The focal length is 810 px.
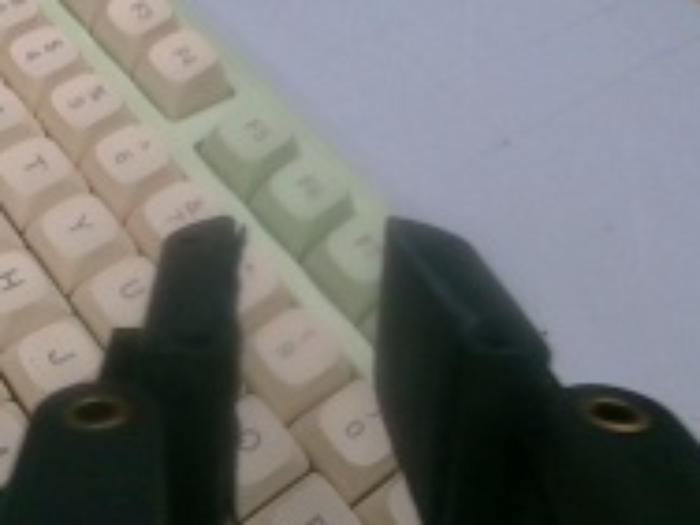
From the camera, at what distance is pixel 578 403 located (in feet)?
0.256

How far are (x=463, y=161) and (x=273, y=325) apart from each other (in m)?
0.120

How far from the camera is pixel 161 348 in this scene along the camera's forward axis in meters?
0.076

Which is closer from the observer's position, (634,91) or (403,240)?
(403,240)

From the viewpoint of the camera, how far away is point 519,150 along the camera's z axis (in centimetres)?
26.7

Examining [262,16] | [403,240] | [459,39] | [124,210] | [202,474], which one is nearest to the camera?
[202,474]

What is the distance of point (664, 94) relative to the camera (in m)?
0.310

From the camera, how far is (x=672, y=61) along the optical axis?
0.326 metres

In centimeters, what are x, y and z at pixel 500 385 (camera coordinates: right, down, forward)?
(1.4, 1.2, 8.0)

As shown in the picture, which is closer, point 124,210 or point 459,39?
point 124,210

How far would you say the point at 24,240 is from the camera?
0.532 ft

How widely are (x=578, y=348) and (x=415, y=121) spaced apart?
87mm

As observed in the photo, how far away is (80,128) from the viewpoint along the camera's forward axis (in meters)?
0.173

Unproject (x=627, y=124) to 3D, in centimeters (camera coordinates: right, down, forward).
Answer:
(9.4, -4.7, 29.3)

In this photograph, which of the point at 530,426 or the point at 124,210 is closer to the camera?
the point at 530,426

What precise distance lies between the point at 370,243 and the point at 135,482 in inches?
4.46

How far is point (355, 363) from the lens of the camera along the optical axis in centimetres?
16.0

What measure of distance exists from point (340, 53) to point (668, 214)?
11.6 cm

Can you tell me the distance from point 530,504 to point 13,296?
0.350ft

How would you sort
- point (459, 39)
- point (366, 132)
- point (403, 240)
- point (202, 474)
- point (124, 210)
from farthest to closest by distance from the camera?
point (459, 39) > point (366, 132) > point (124, 210) > point (403, 240) > point (202, 474)

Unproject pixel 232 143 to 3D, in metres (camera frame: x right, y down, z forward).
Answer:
(-0.027, -0.027, 0.180)

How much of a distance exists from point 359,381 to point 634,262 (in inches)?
5.07

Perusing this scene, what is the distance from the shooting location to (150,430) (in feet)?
0.225
